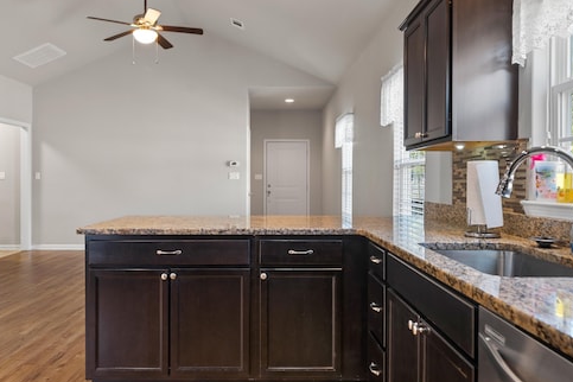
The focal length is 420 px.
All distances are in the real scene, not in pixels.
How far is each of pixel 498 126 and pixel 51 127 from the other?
21.6 feet

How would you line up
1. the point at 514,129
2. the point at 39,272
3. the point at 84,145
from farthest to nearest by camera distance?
the point at 84,145 → the point at 39,272 → the point at 514,129

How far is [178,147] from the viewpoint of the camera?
21.9 feet

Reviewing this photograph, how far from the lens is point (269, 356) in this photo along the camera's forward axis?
229 cm

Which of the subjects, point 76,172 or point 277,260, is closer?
point 277,260

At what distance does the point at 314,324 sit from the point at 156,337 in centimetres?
85

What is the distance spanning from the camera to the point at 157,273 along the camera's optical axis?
7.28 ft

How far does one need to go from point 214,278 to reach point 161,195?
4732 mm

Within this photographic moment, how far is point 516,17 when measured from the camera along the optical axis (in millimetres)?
1811

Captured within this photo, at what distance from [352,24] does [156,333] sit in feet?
11.3

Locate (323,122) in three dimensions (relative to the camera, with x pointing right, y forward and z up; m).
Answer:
(0.75, 8.86, 1.43)

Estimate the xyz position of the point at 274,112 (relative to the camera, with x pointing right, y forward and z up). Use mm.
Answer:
(-270, 9082, 1712)

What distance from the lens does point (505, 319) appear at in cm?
102

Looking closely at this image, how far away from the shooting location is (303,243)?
228 centimetres

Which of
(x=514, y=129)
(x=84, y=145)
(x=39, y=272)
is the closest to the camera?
(x=514, y=129)

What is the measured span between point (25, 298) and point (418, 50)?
162 inches

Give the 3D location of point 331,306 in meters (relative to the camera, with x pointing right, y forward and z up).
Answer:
(0.23, 2.30, -0.61)

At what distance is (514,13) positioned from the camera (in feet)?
5.99

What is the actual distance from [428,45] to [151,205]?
5.43m

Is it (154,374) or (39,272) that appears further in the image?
(39,272)

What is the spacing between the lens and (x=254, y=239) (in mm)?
2262

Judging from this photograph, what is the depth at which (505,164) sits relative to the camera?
7.20ft

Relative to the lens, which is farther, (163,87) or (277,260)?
(163,87)
